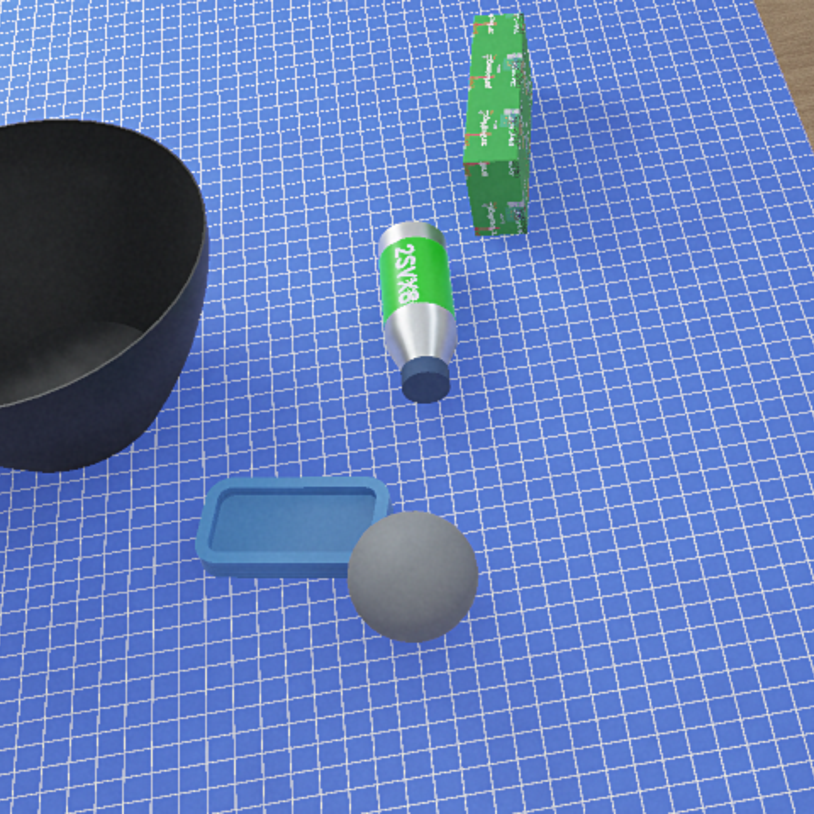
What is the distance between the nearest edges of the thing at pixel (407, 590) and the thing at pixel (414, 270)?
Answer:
0.109 m
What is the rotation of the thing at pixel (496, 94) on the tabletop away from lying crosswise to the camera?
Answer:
86 degrees
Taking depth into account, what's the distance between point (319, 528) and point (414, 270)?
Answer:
0.181 m
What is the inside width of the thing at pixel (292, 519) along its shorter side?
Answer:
0.046 m
